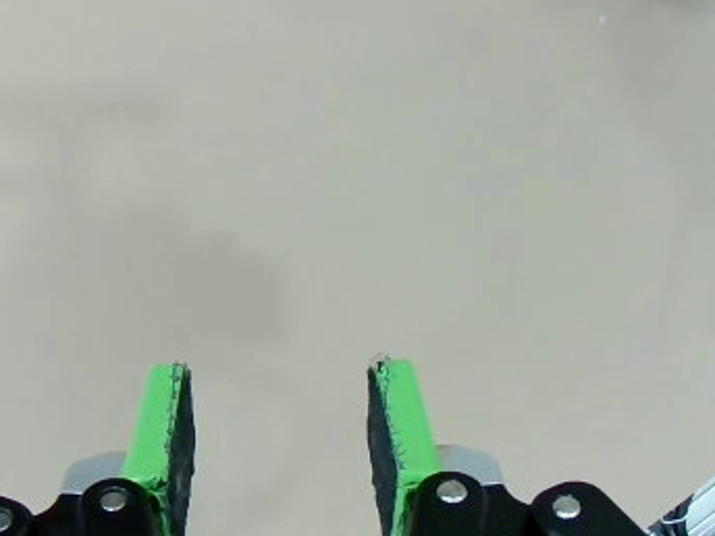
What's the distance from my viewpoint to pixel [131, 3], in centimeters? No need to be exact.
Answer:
31 centimeters
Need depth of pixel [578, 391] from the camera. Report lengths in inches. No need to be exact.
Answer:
15 inches
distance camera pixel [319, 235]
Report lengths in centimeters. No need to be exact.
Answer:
35 centimeters
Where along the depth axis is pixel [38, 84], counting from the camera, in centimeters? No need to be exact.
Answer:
31 centimeters
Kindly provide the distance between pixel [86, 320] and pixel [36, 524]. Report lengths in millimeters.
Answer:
248 millimeters
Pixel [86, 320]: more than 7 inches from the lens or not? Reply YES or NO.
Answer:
YES
